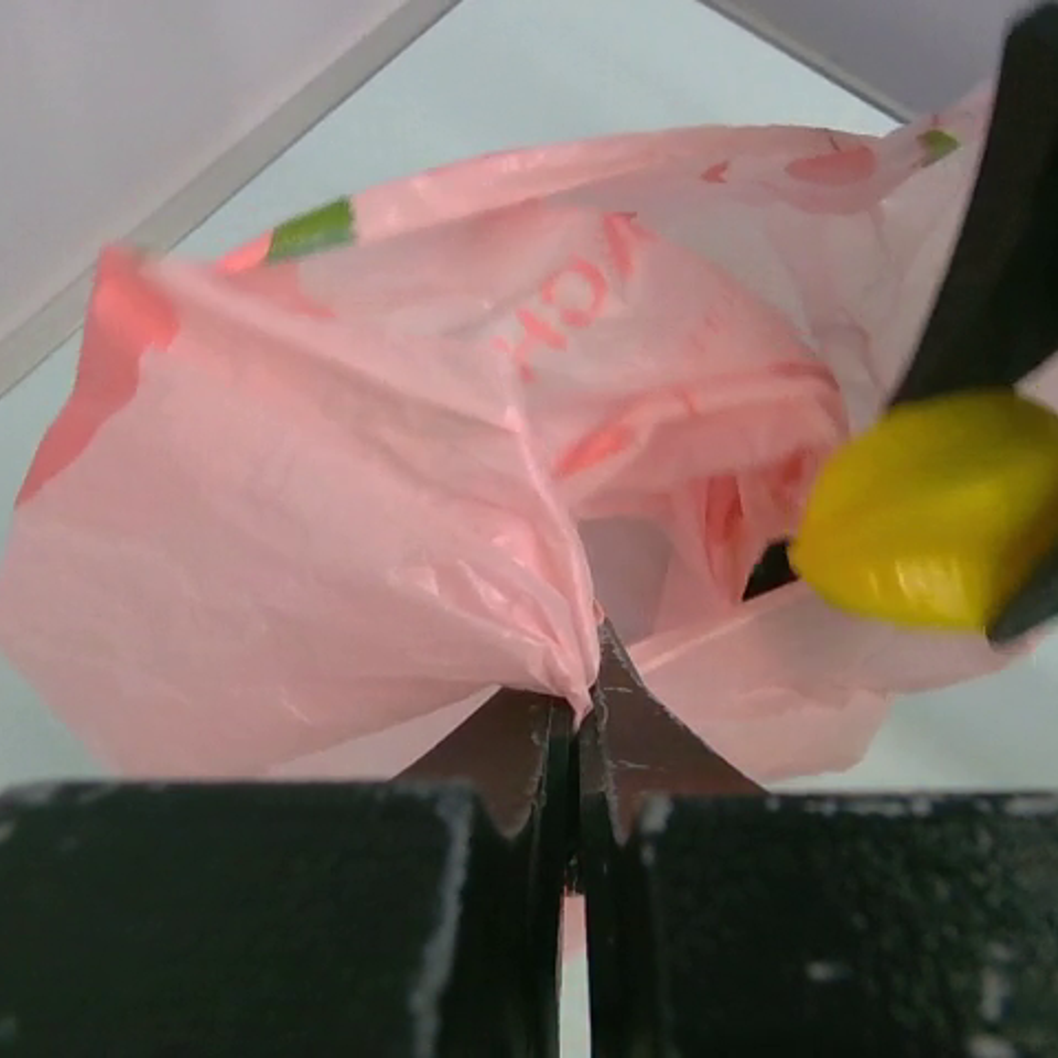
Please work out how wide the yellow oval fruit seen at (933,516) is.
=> In reality, the yellow oval fruit seen at (933,516) is 7.3 cm wide.
